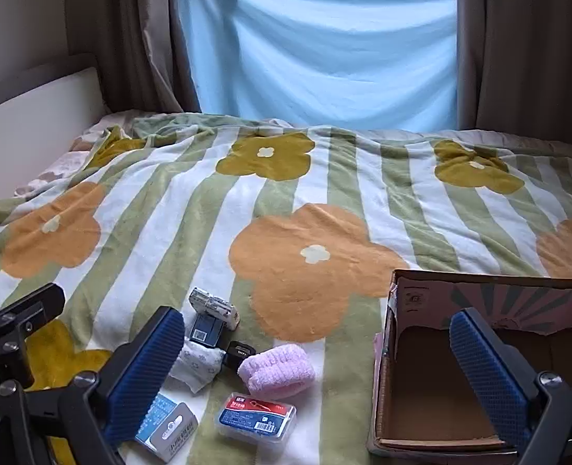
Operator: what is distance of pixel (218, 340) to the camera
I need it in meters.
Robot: 0.387 metres
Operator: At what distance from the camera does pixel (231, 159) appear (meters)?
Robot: 0.818 metres
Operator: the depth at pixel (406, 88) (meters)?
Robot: 1.052 metres
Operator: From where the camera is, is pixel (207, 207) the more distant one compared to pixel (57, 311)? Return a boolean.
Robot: true
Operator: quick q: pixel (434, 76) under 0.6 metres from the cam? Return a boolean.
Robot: false
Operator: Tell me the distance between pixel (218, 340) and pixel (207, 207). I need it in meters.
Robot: 0.296 metres
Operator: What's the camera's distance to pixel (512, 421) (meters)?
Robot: 0.059 metres
